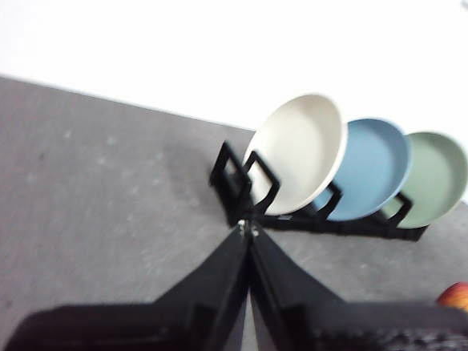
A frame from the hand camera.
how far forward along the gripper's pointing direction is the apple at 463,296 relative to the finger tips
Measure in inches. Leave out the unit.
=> 10
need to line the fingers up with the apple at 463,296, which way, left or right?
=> right
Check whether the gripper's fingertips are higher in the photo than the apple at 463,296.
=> yes
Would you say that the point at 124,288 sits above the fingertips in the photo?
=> no
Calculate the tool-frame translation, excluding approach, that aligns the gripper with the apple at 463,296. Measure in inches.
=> right 10; down 10
